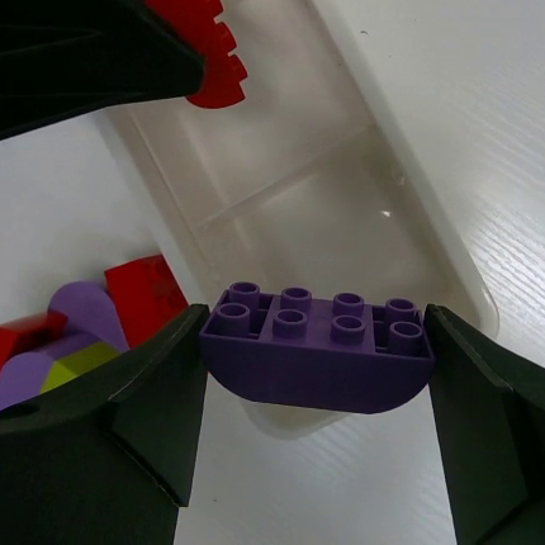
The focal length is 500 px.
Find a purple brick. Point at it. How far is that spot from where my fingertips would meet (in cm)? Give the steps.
Where the fingertips would meet: pixel (318, 319), depth: about 14.9 cm
Purple brick: pixel (318, 352), depth: about 13.1 cm
Forward = object depth - fingertip depth = 13.1 - 14.9 = -1.8 cm
Right of the fingertips: about 0.1 cm
Down from the fingertips: about 0.6 cm
Total distance = sqrt(forward^2 + right^2 + down^2) = sqrt((-1.8)^2 + 0.1^2 + 0.6^2) = 1.9 cm
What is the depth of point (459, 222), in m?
0.23
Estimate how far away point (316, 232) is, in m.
0.23
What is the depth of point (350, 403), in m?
0.14
